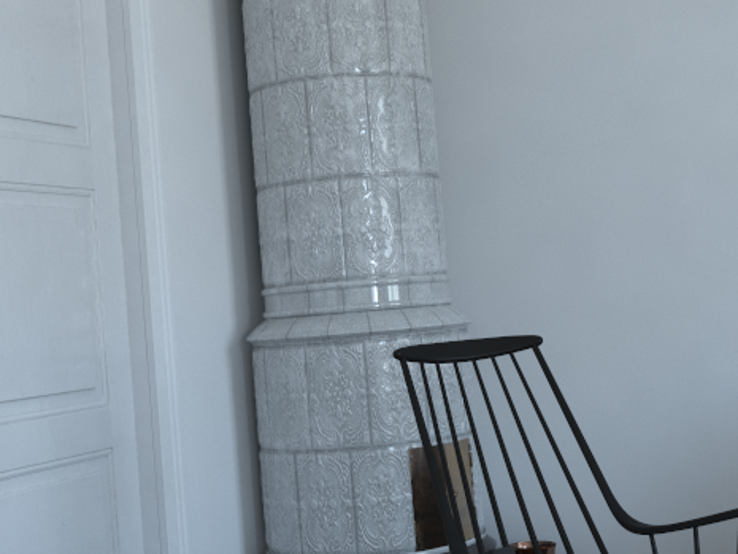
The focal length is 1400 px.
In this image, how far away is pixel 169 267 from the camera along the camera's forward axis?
4.12m

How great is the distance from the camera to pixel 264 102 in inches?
174

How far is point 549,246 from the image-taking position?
184 inches

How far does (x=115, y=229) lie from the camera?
4028mm

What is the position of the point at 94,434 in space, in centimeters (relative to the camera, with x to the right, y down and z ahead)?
(-74, 42, 385)

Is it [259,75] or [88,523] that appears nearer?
[88,523]

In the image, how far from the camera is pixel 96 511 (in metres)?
3.83

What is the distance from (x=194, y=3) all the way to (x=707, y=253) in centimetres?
183

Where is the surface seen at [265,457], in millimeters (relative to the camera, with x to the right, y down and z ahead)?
(-322, 567, 4436)

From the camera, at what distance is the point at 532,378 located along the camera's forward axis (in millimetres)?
4701

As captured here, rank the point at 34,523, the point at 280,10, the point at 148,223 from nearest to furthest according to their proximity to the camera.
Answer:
the point at 34,523 < the point at 148,223 < the point at 280,10

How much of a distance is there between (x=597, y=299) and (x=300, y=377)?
1045 mm

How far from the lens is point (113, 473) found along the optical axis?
12.9 ft

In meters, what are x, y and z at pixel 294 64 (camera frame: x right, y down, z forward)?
(-0.23, -0.66, 4.33)

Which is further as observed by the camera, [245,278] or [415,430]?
[245,278]

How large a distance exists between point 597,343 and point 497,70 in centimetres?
99

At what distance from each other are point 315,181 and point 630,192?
1059 millimetres

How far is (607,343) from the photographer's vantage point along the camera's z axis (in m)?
4.60

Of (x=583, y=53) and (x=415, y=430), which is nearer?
(x=415, y=430)

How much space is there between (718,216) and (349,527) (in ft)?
5.03

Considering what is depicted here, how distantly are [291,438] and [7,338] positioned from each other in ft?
3.53

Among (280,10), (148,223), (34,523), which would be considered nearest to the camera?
(34,523)

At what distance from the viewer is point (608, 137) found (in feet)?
15.1
